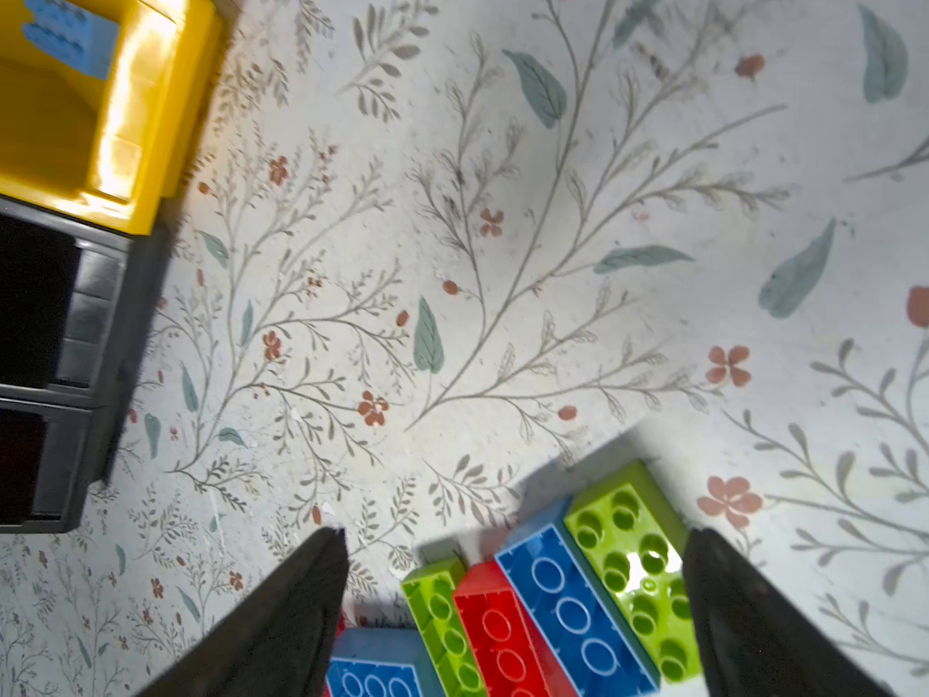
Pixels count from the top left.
the yellow bin at (x=70, y=141) height off gripper centerline, wrist view (cm) = up 6
the red lego at (x=515, y=658) height off gripper centerline, wrist view (cm) = down 11
the long blue brick at (x=557, y=585) height off gripper centerline, wrist view (cm) = down 7
fingertip plane to the long blue brick at (x=557, y=585) (cm) = 4
the lime-green brick at (x=628, y=530) horizontal offset from tool tip (cm) = right 4
gripper approach offset of the red lego at (x=515, y=658) (cm) = 3
sideways offset of the yellow bin at (x=70, y=141) from fingertips (cm) = left 26
